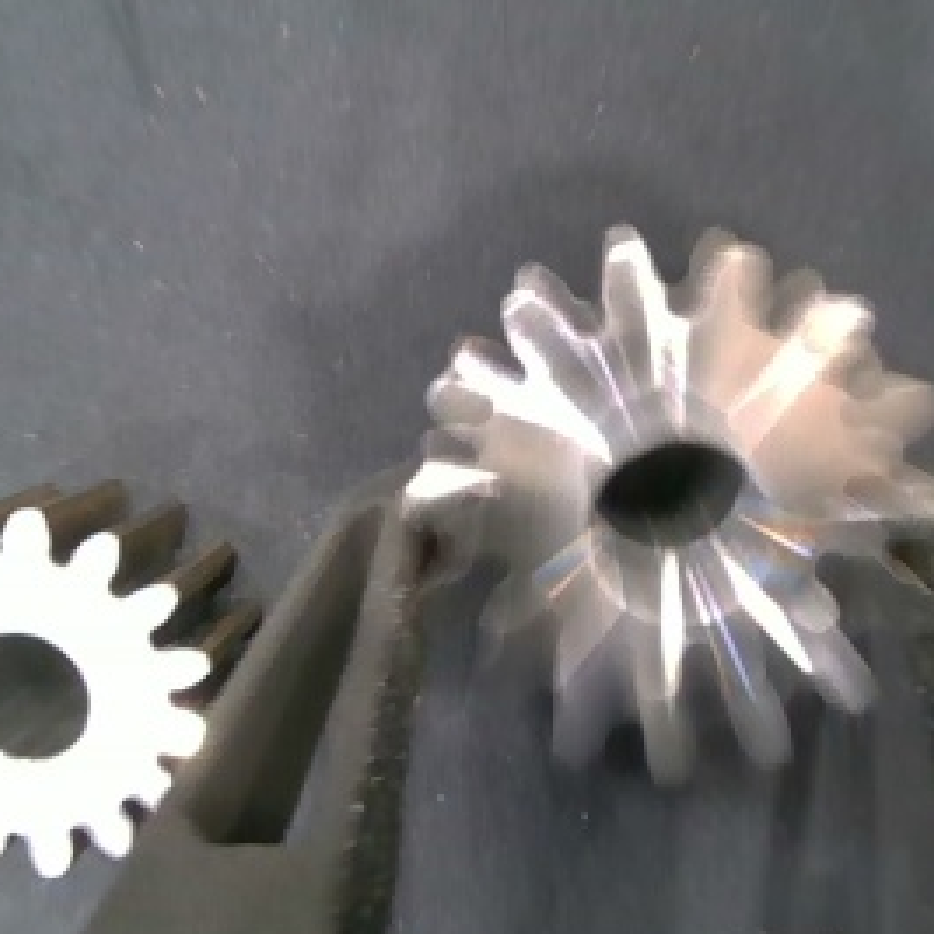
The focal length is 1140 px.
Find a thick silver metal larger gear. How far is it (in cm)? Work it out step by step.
Location: (662, 446)
Edge pixels: (584, 757), (742, 245)
Size in the image = sqrt((742 - 584)^2 + (757 - 245)^2) = 536 px
True size: about 5.1 cm
Depth = focal length * true size / size in the image = 1140 * 5.1 / 536 = 10.8 cm
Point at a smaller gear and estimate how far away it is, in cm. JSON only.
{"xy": [33, 680], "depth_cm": 13.0}
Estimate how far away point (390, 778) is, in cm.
9.0
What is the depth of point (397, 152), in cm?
13.7
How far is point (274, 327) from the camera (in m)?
0.14
